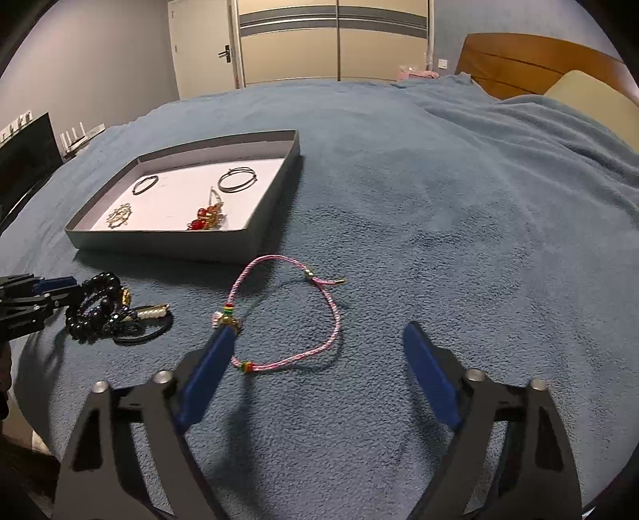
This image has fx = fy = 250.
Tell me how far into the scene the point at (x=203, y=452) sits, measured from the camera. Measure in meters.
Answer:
Its depth is about 0.094 meters.
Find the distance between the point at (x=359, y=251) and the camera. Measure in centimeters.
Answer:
18.6 centimeters.
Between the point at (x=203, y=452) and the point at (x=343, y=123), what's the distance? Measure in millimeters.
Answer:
It's about 466 millimeters.
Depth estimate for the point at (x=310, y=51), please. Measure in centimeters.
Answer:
Close to 160.3 centimeters.
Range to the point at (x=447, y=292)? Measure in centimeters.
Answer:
Looks like 15.6 centimeters.
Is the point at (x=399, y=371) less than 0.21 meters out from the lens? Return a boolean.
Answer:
true
